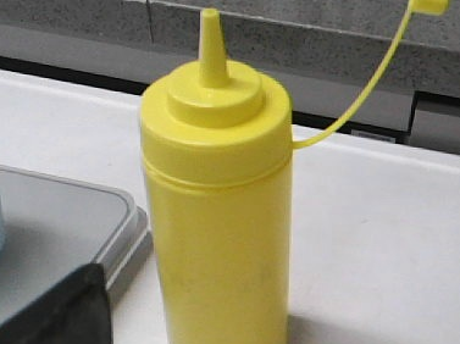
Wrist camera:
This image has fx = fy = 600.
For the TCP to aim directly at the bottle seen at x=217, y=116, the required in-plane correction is 3.4 centimetres to the left and 0.2 centimetres up.
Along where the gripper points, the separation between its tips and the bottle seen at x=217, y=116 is 11.1 centimetres.
